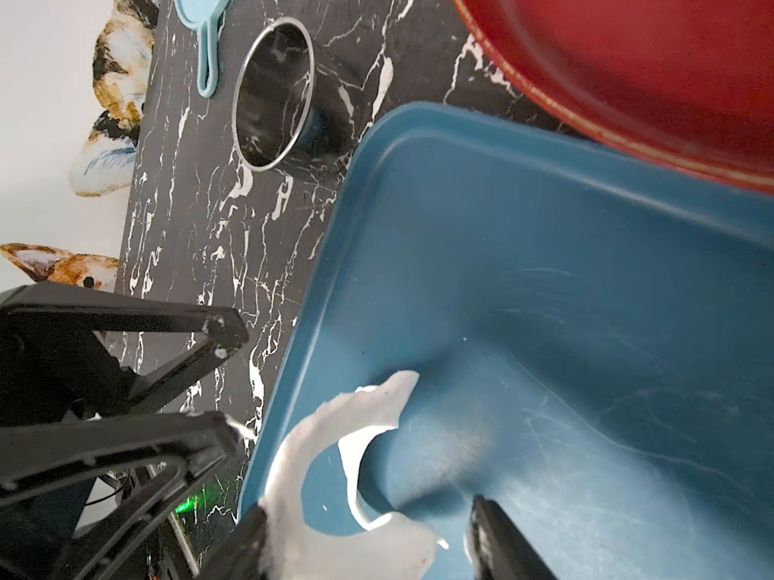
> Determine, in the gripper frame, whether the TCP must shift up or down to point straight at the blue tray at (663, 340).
up
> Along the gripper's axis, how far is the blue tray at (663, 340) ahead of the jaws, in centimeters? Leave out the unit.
3.7
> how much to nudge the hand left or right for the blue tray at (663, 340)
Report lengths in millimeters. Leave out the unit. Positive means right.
87
